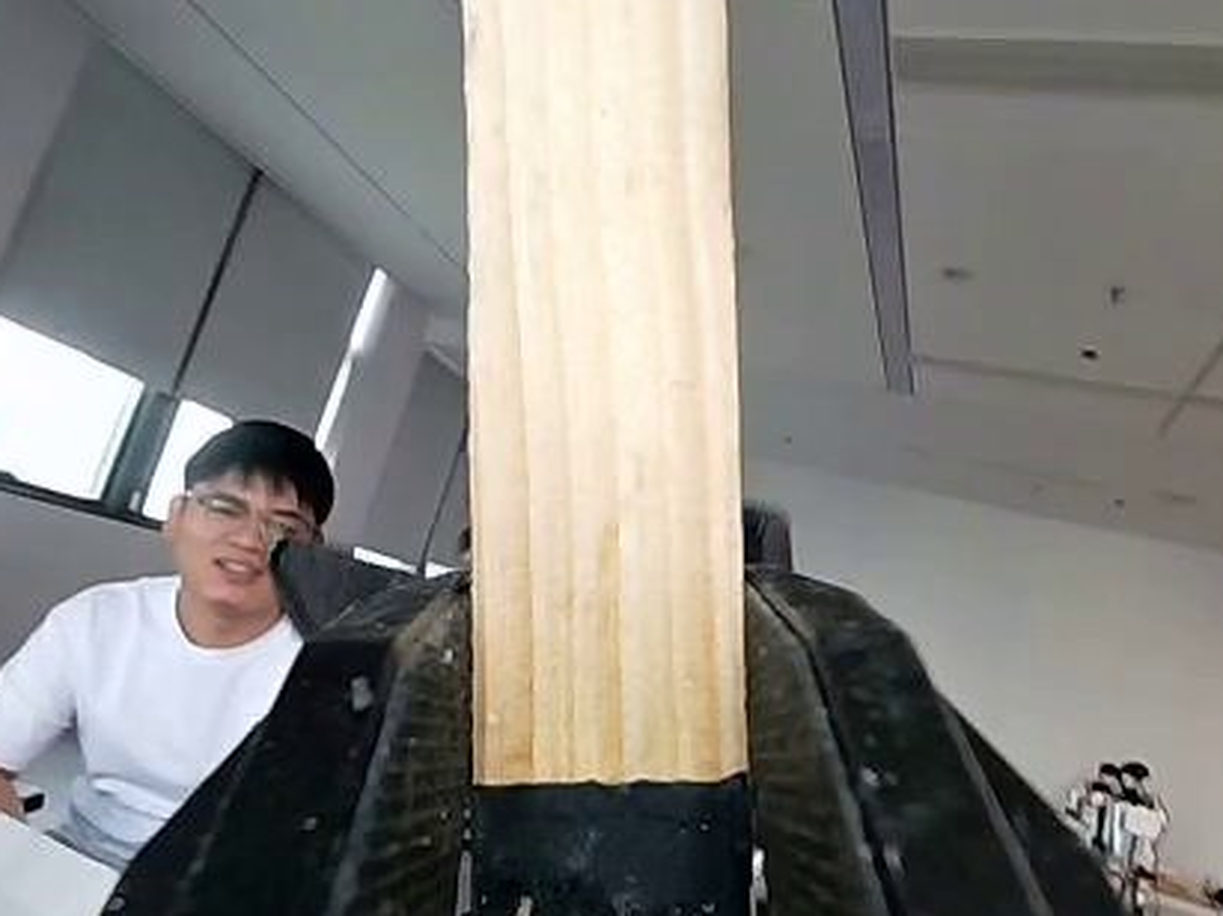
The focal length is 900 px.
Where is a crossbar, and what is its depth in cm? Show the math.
Position in the image: (599, 209)
Edge pixels: (470, 390), (735, 385)
Apparent span = √((735 − 470)² + (390 − 385)²) = 265 px
Physical span ≈ 2.7 cm
Depth = focal length × physical span / apparent span = 900 × 2.7 / 265 = 9.2 cm
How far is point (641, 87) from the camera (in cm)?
9.5
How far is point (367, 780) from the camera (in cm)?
6.3
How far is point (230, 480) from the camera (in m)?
1.05
